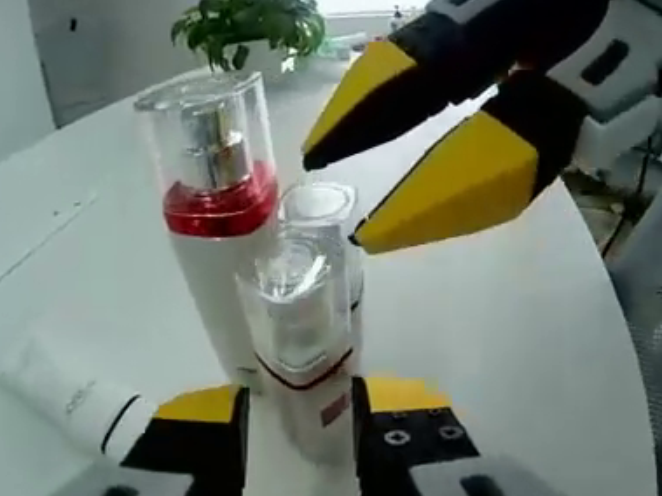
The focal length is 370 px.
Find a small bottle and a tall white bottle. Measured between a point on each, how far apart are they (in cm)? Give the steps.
Small bottle: at (294, 287), depth ≈ 9.2 cm
Tall white bottle: at (208, 123), depth ≈ 10.9 cm
Gap in the image plane ≈ 5.3 cm
Depth gap = 10.9 − 9.2 = 1.7 cm
Distance = √(gap in the image plane² + depth gap²) = √(5.3² + 1.7²) = 5.6 cm
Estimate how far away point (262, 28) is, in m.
0.784
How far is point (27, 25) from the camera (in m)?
1.973
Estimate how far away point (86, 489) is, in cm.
4.6
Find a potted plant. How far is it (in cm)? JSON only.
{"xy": [268, 9], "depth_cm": 77.4}
